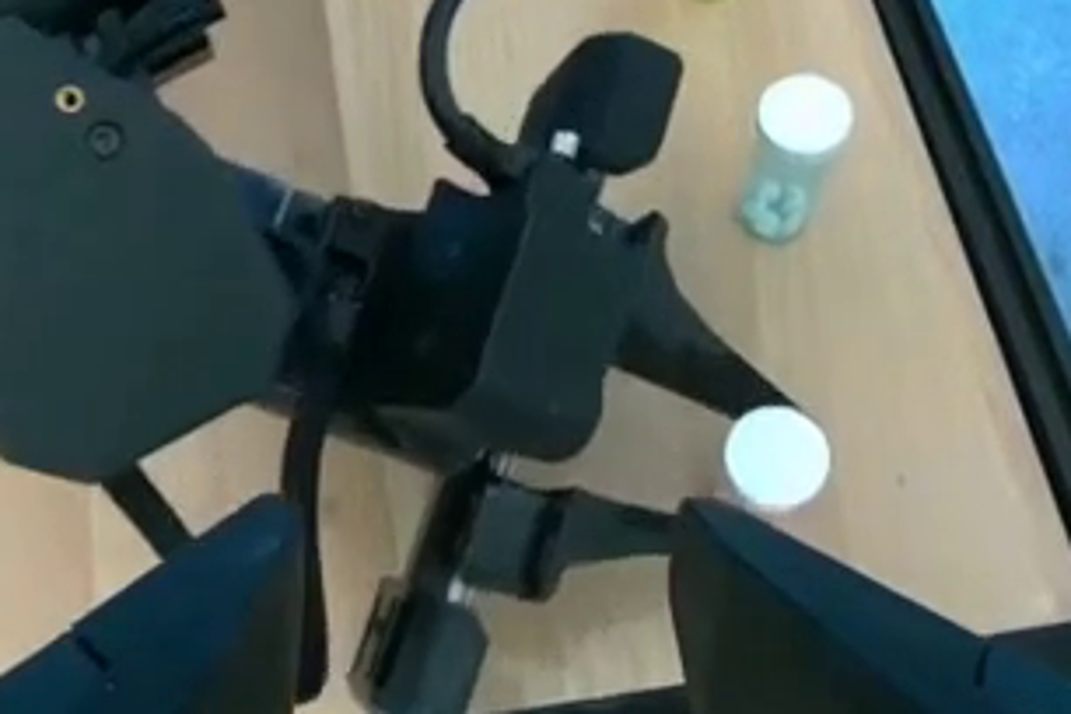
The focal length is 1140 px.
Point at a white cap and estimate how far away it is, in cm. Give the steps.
Pixel: (778, 442)
Endpoints: (726, 460), (831, 460)
Size in the image = 831 - 726 = 105 px
Actual size ~ 2.7 cm
Depth = focal length * actual size / size in the image = 1140 * 2.7 / 105 = 29.3 cm
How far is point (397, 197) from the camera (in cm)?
40.7
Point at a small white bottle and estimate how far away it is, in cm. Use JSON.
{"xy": [803, 124], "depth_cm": 32.6}
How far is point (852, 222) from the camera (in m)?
0.377
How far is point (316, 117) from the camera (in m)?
0.480
